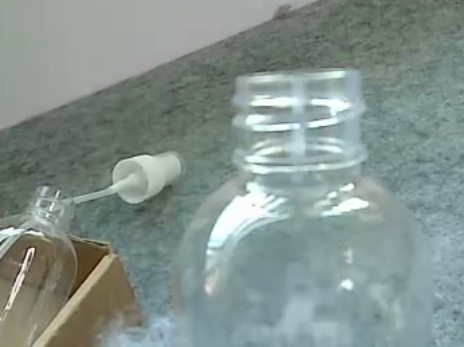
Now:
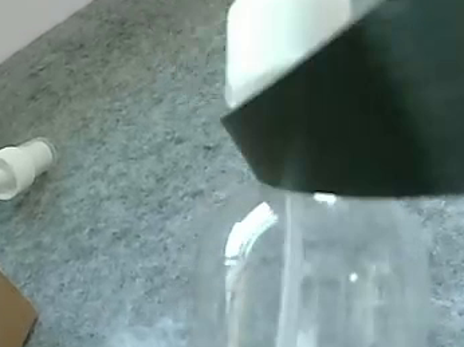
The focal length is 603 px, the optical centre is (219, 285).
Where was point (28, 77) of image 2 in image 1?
[167, 92]
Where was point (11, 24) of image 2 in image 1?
[161, 40]
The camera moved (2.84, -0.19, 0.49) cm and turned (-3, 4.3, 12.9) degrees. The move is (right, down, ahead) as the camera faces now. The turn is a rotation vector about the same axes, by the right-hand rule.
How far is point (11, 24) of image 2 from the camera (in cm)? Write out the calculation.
Same point in image 1: (161, 40)
Lens distortion: small
Without the rotation = (161, 40) rotated by (3, -4.3, -12.9) degrees = (54, 24)
Parallax in x = 54 - 11 = 43 px
Pixels from centre = 54 - 219 = -165 px
Depth = (focal length * move right - pixels from centre * move ahead) / parallax = (603 * 2.84 - (-165) * 0.49) / 43 = (1712.52 - (-80.85)) / 43 = 1793.37 / 43 = 41.7 cm
